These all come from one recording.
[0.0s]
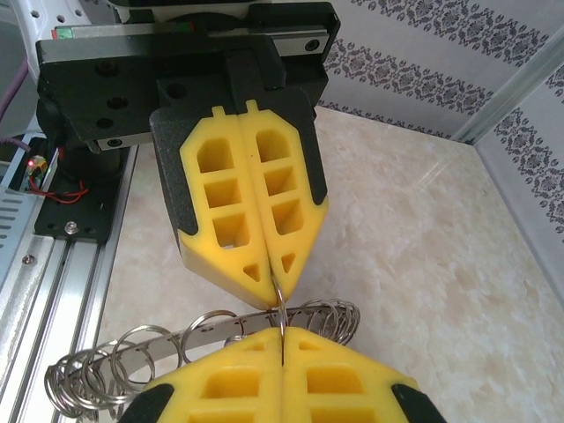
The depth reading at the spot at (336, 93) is 74.1 centimetres.
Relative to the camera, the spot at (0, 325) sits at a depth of 30.3 centimetres.
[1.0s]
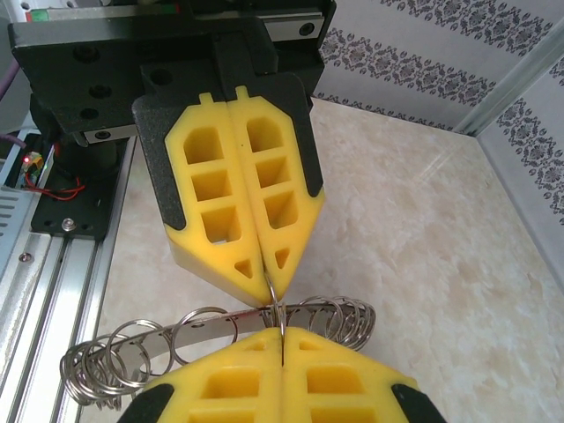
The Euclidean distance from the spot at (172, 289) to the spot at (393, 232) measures 33.5 centimetres.
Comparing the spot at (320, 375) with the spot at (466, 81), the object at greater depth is the spot at (466, 81).
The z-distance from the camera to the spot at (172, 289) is 36.8 centimetres.
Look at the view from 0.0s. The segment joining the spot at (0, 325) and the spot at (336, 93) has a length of 67.2 centimetres.
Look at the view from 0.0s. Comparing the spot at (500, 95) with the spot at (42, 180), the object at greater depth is the spot at (500, 95).
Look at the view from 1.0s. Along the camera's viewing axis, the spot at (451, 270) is 52.8 centimetres out.
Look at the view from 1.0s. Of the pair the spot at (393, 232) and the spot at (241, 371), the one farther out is the spot at (393, 232).
